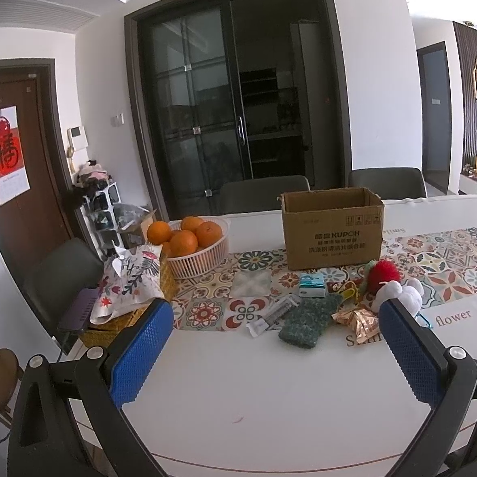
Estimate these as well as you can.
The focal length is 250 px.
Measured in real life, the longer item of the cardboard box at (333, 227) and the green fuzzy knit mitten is the cardboard box.
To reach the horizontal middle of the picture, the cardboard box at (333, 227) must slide left.
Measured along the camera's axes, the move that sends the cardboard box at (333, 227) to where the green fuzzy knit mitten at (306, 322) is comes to 7 centimetres left, 17 centimetres down and 12 centimetres back.
